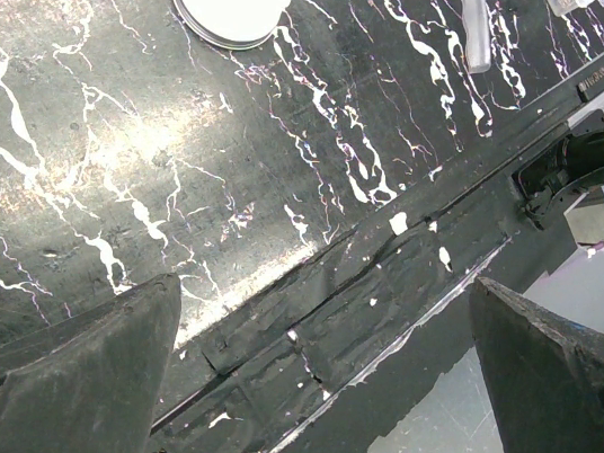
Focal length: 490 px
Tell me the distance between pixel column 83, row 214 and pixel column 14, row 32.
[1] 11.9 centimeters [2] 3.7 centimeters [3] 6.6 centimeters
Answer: [1]
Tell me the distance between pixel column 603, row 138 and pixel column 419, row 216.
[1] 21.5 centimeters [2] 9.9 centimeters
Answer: [1]
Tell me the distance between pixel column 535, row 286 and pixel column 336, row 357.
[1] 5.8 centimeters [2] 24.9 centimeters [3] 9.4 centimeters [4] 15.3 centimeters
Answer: [2]
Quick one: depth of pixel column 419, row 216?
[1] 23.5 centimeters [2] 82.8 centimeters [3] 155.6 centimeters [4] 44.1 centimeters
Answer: [4]
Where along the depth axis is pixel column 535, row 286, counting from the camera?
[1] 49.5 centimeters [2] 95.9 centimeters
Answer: [1]
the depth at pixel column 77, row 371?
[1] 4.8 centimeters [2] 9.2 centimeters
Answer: [2]
